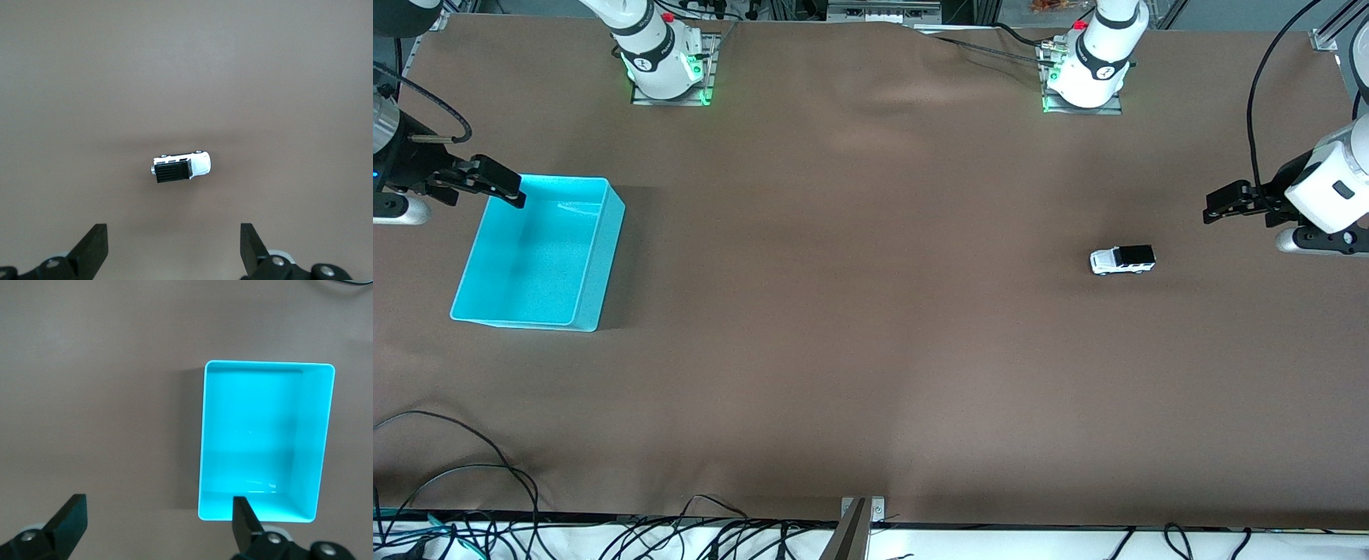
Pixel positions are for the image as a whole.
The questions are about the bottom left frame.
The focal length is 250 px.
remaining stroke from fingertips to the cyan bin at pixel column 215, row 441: 41.4 centimetres
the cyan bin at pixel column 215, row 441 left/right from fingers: right 10.2 centimetres
